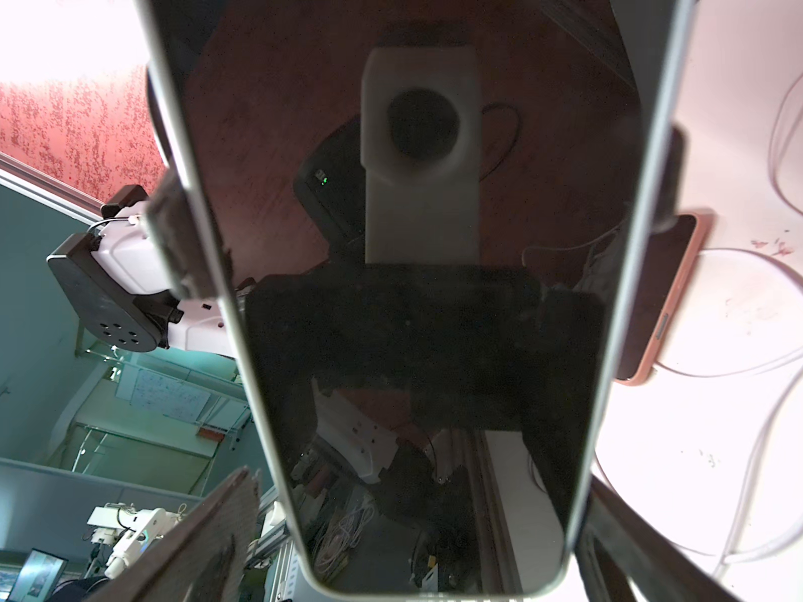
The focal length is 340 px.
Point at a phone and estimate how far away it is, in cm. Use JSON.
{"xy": [669, 254], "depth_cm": 28.7}
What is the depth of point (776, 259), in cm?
23.8
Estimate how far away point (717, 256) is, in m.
0.271
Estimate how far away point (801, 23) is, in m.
0.291
